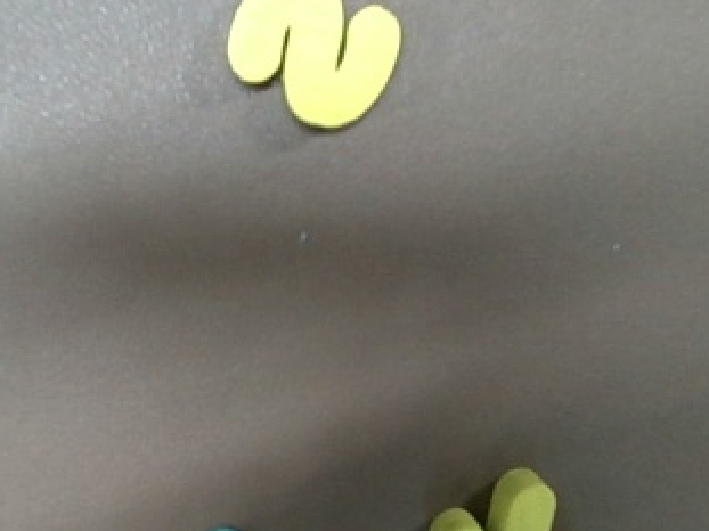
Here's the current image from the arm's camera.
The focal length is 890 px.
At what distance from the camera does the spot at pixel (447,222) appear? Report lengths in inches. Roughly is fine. Around 6 in.
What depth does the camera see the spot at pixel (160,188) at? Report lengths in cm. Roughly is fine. Around 14 cm.
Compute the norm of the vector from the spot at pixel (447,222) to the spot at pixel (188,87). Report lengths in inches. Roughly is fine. Around 2 in.
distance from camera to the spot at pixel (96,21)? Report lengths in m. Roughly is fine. Around 0.13 m.
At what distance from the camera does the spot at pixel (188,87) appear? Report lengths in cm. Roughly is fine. Around 14 cm.
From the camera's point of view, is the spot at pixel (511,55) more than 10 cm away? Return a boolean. True
